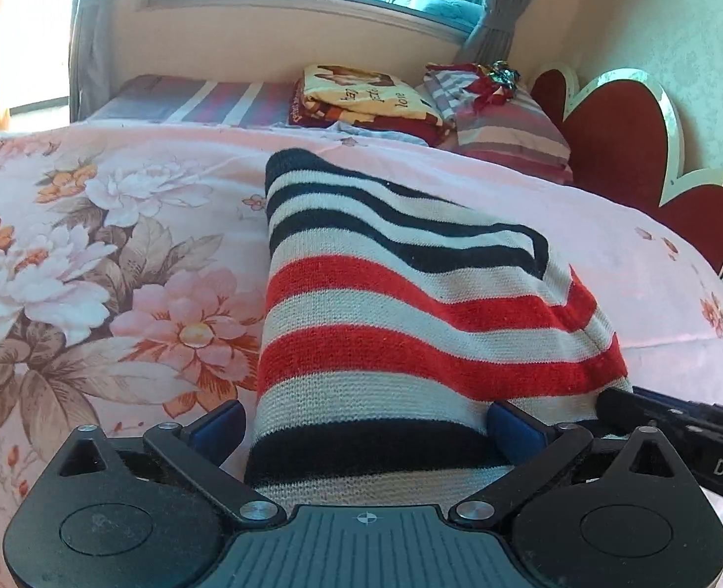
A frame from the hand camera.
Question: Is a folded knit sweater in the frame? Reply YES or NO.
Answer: YES

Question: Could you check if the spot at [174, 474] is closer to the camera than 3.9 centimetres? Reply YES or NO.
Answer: NO

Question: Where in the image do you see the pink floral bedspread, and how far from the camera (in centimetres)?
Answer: [96, 280], 18 centimetres

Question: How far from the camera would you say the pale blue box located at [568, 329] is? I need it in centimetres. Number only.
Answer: Not found

